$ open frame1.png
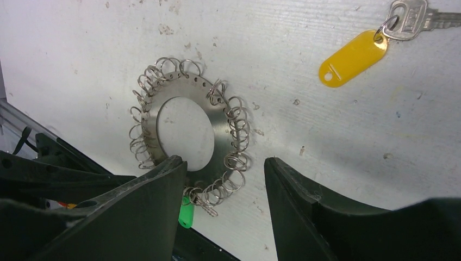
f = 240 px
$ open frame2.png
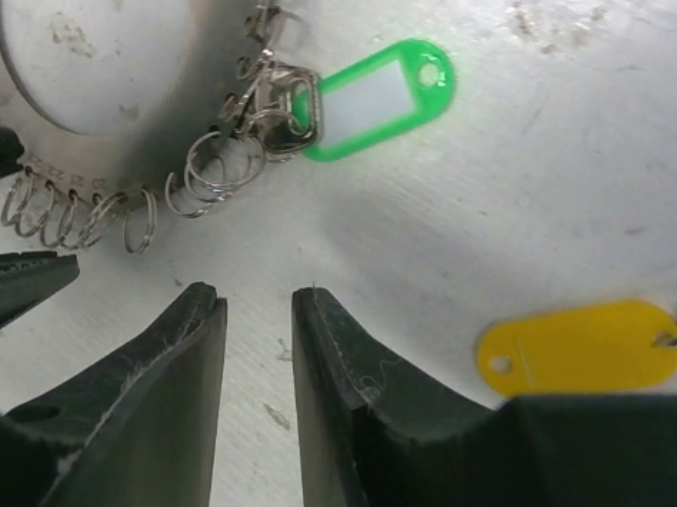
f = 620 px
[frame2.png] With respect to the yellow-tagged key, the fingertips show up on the left side of the frame.
